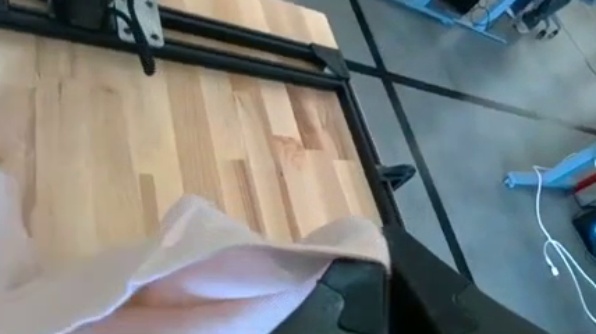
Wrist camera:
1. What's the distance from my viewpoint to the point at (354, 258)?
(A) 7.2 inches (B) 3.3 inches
B
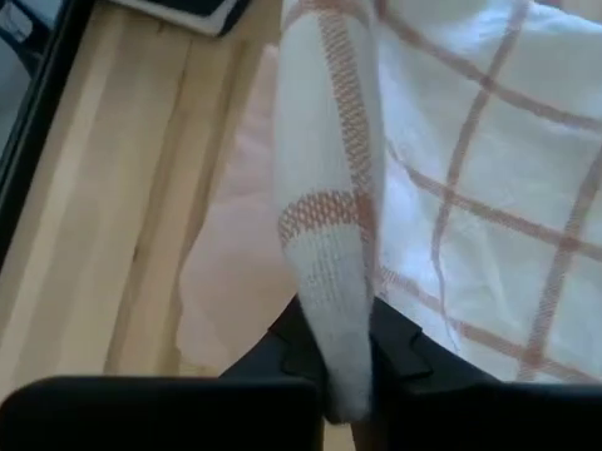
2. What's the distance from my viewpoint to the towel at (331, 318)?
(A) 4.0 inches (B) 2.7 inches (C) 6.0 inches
B
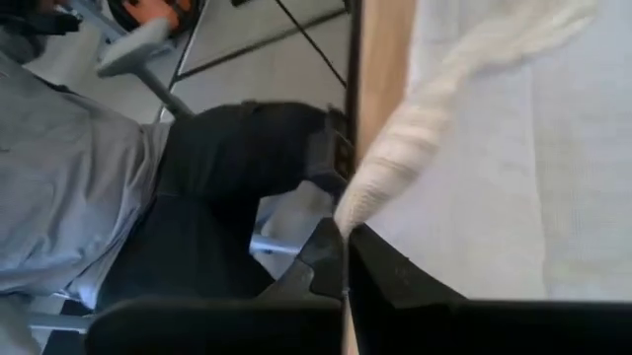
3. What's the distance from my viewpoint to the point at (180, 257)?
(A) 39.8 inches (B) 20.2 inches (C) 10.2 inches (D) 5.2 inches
B
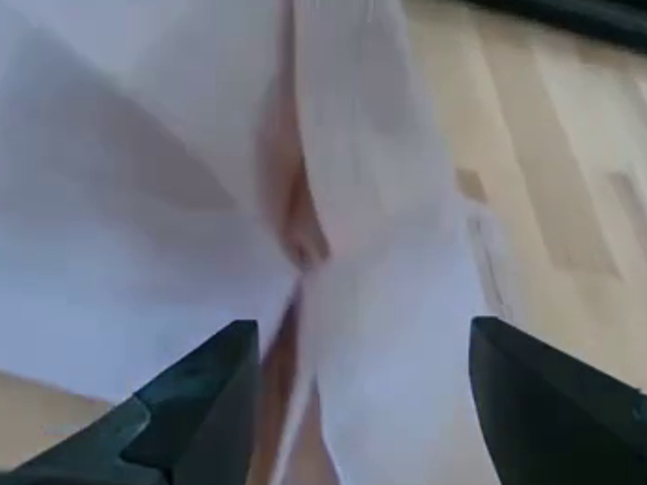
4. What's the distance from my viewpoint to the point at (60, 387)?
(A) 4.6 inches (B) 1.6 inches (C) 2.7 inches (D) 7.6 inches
D
